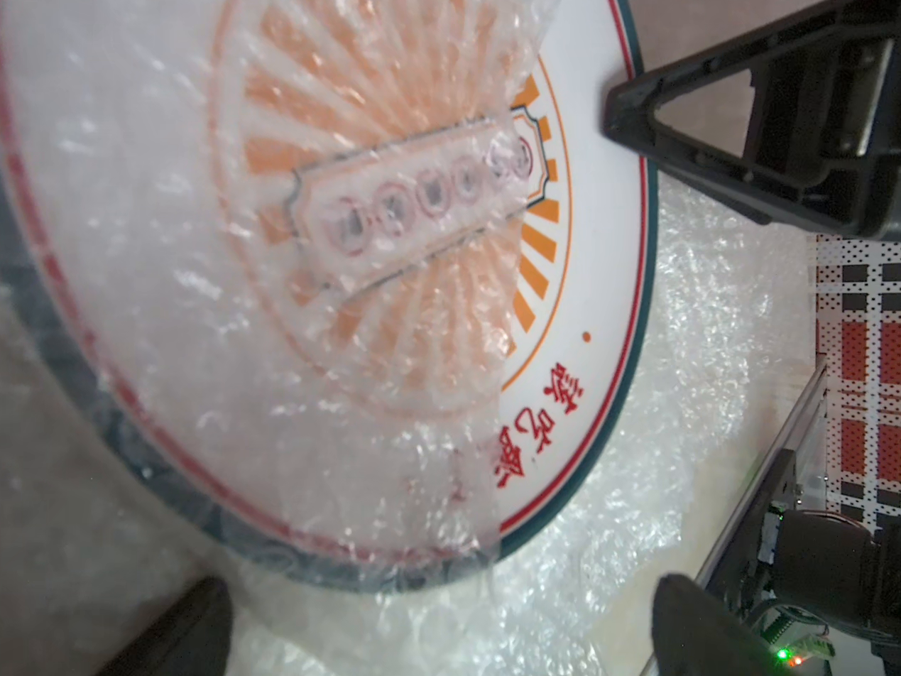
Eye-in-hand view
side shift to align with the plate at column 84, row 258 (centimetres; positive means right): -5
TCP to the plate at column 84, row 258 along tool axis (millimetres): 8
